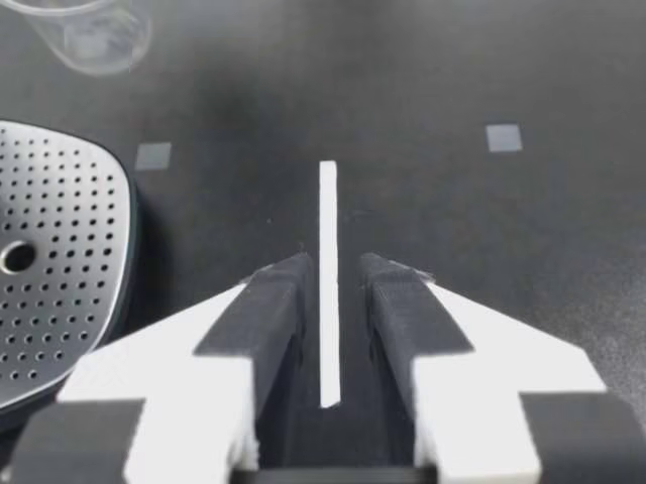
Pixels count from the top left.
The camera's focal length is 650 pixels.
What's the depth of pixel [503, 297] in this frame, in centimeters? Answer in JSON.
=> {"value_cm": 33.7}
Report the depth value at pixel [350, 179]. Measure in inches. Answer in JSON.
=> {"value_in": 14.7}
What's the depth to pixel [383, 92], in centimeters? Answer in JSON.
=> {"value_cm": 40.0}
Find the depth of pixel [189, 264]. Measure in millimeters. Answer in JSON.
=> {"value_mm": 355}
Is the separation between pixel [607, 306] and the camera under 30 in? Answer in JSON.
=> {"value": true}
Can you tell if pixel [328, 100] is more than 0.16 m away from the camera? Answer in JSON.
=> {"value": true}
